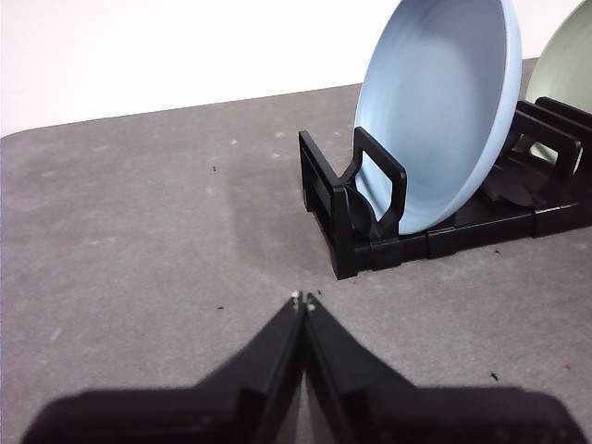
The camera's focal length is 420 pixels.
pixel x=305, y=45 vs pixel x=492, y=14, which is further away Pixel x=305, y=45.
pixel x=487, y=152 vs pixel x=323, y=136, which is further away Pixel x=323, y=136.
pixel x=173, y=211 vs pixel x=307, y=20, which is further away Pixel x=307, y=20.
